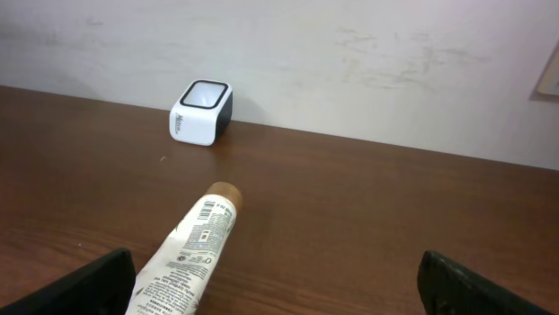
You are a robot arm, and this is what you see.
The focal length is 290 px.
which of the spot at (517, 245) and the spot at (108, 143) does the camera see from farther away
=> The spot at (108, 143).
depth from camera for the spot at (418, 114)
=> Approximately 57.6 cm.
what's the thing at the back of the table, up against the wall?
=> small white box-shaped device
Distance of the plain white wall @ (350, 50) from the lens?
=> Approximately 54.4 cm.
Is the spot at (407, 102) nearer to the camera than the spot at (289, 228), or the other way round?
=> The spot at (289, 228).
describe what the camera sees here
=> A brown table against a scuffed white wall holds a small white boxy device and a white tube-like package with printed text, with dark gripper tips at the lower edges.
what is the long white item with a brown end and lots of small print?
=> It looks like a tube-shaped package or wrapped roll with a printed label.
